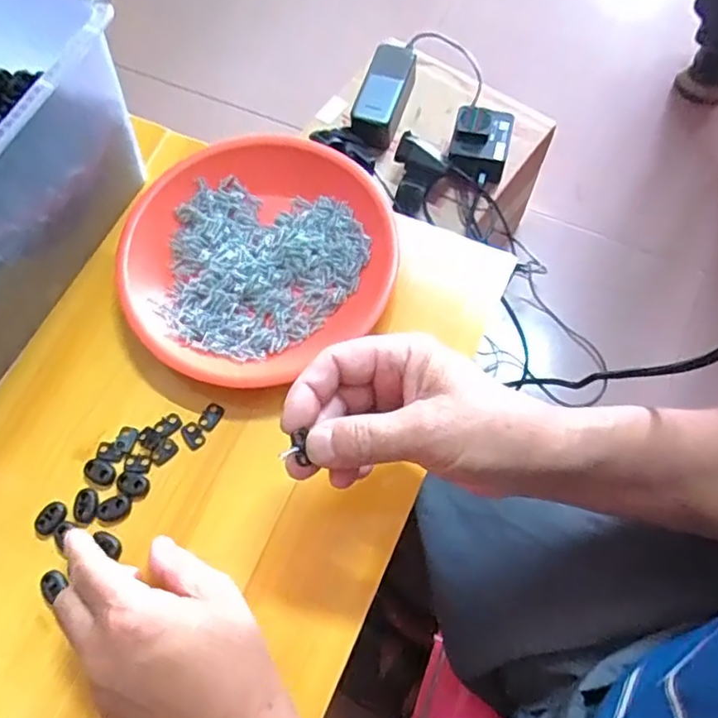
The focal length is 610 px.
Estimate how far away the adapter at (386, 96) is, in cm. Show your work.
Opposite edges: (406, 45), (366, 145)
Actual size ≈ 14.0 cm
Apparent size = sqrt((406 - 366)^2 + (145 - 45)^2) = 108 px
Distance from the camera = focal length * actual size / apparent size = 610 * 14.0 / 108 = 79.1 cm
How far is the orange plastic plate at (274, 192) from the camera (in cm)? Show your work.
Opposite edges: (116, 257), (399, 257)
Actual size ≈ 20.4 cm
Apparent size = 399 - 116 = 283 px
Distance from the camera = focal length * actual size / apparent size = 610 * 20.4 / 283 = 44.0 cm
